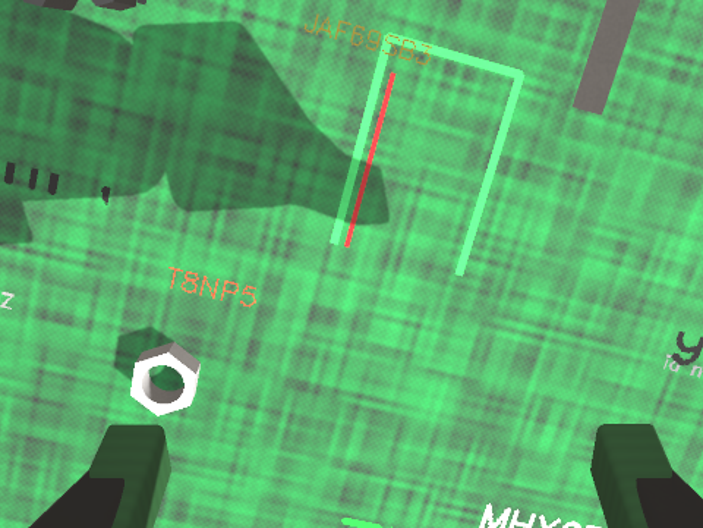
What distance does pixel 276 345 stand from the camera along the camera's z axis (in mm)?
176

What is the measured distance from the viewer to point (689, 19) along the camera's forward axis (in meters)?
0.159

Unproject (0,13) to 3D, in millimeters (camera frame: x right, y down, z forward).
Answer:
(-68, -49, 157)

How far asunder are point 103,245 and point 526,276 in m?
0.091

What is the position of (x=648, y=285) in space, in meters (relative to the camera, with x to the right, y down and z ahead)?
(0.066, 0.005, 0.174)

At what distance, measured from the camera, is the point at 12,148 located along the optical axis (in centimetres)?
16.3

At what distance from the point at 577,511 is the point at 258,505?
0.076 meters

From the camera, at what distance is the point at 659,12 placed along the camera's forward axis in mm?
159

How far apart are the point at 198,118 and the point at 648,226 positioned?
9.8cm

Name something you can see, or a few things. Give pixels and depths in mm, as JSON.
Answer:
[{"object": "nut", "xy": [161, 396], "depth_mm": 175}]

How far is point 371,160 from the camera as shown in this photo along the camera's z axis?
16.6cm

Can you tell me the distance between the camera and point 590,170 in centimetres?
16.7

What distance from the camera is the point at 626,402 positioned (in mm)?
181

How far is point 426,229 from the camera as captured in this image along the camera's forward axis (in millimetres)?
170
